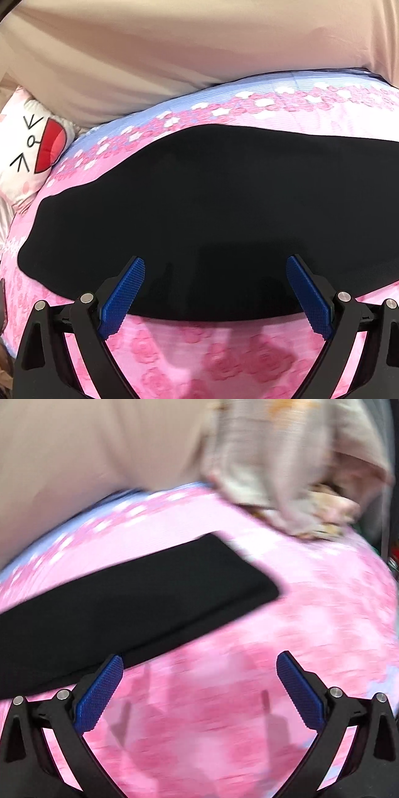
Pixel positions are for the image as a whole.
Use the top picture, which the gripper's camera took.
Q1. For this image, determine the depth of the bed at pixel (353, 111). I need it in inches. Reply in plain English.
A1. About 9.3 inches.

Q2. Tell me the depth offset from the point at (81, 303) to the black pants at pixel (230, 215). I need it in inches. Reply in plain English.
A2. by 4.2 inches

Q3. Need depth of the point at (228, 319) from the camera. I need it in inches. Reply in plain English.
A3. Estimated at 4.7 inches.

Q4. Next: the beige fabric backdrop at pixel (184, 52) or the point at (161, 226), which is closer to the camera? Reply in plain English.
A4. Pretty sure it's the point at (161, 226).

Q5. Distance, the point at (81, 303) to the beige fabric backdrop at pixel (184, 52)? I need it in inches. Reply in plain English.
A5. Around 17.1 inches, point to point.

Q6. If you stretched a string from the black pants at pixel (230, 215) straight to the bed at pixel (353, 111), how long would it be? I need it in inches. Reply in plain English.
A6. 12.5 inches

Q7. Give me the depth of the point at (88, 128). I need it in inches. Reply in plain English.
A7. Looks like 21.5 inches.

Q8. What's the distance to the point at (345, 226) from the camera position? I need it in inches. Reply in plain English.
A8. Its depth is about 5.0 inches.

